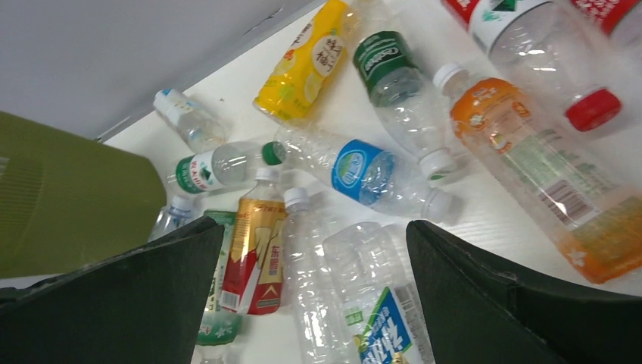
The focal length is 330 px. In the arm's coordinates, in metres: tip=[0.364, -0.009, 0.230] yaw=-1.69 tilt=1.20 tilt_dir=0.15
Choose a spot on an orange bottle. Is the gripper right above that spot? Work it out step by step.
Orange bottle: pixel (584, 208)
Spot straight below the gripper: (422, 239)
Error right in the image ≈ 0.113 m
Error up in the image ≈ 0.018 m
Image right, in the arm's axes = (cos(yaw), sin(yaw)) = (cos(-1.69), sin(-1.69)) = (-0.119, -0.993)
Image up, in the arm's axes = (-sin(yaw), cos(yaw)) = (0.993, -0.119)
Move = error right × image right + error up × image up = 0.113 × (-0.119, -0.993) + 0.018 × (0.993, -0.119) = (0.004, -0.114) m
New position = tip + move = (0.364, -0.009) + (0.004, -0.114) = (0.368, -0.123) m
Distance to move = √(0.004² + (-0.114)²) = 0.114 m
Lined up (within 0.02 m)? 0.114 ≥ 0.02, so no
